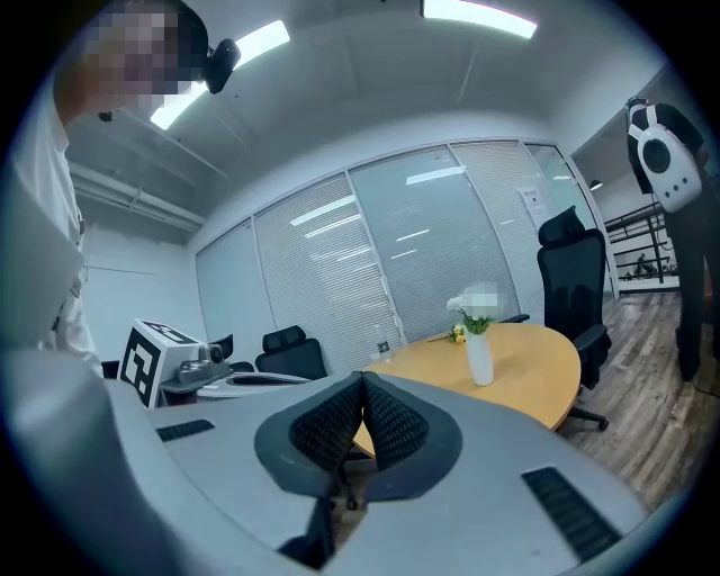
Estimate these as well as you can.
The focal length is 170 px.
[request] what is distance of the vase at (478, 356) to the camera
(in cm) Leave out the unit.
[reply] 44
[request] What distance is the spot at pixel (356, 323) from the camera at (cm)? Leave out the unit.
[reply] 138
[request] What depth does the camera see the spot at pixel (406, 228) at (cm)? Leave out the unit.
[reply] 138
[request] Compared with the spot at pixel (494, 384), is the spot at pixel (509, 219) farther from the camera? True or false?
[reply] True
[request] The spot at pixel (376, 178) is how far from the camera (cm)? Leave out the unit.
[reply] 144
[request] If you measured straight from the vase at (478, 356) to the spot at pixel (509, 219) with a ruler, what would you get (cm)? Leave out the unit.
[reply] 157
